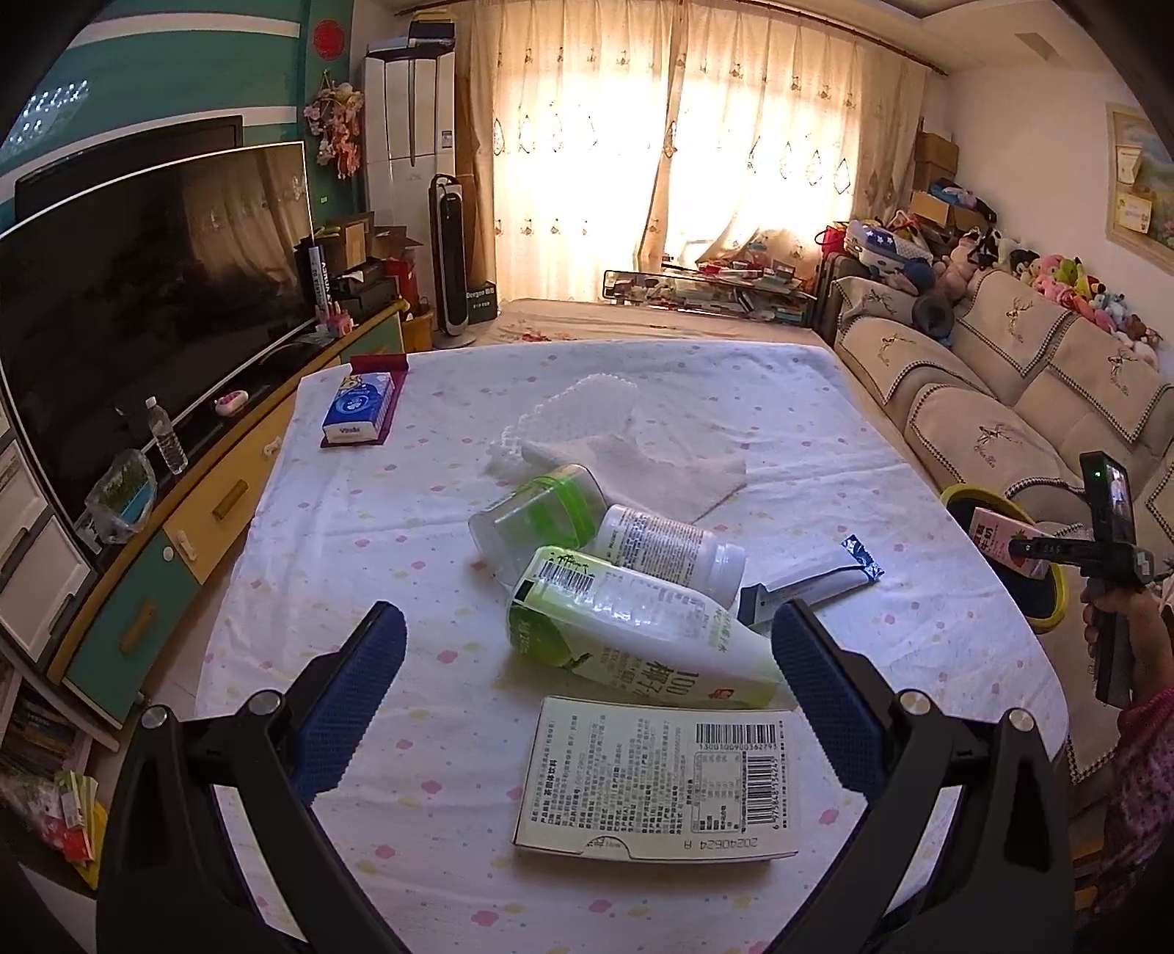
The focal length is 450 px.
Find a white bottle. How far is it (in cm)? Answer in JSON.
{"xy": [674, 551], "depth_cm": 23.6}
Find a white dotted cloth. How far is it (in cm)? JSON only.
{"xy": [352, 528], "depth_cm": 29.7}
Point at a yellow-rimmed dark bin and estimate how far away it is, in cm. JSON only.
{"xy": [963, 498], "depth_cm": 42.4}
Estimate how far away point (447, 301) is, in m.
2.241
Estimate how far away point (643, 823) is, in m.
0.139
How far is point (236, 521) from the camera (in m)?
1.059
